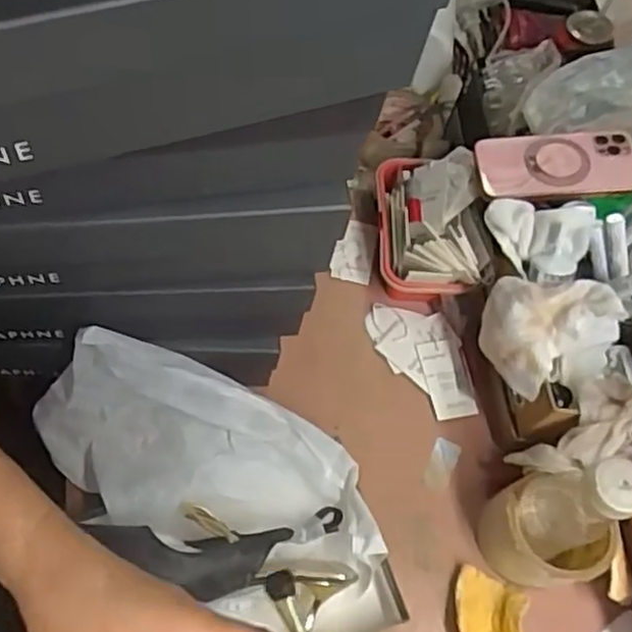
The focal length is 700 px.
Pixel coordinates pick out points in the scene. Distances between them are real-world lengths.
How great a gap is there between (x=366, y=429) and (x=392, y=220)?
0.219 m

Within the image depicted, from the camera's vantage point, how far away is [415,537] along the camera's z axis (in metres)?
0.660

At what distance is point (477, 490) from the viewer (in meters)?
0.696

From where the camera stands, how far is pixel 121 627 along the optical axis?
305mm

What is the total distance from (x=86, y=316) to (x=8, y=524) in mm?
249

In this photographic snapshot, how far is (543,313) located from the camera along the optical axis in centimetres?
63.6

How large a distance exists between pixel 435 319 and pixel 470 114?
0.834 feet

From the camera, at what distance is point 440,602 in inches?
25.25

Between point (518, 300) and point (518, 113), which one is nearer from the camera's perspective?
point (518, 300)

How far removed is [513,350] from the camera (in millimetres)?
644

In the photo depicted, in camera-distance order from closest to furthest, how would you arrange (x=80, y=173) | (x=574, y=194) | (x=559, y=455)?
(x=80, y=173), (x=559, y=455), (x=574, y=194)

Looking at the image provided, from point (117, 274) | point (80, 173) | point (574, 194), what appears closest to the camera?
point (80, 173)

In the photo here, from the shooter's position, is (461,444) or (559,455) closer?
(559,455)

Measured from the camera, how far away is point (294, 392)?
69.2 centimetres

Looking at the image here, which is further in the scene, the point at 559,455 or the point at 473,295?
the point at 473,295

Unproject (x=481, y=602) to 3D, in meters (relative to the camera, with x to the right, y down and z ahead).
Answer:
(0.139, 0.244, 0.625)

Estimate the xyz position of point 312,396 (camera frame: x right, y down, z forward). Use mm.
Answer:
(-5, 78, 693)

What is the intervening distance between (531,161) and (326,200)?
12.03 inches

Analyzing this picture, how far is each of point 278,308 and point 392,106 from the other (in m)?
0.395

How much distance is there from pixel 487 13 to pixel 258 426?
2.141 ft

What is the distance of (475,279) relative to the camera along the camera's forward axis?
710 millimetres

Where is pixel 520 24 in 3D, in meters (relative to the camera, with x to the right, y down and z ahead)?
(0.273, -0.395, 0.966)

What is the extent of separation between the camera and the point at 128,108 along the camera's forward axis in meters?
0.310
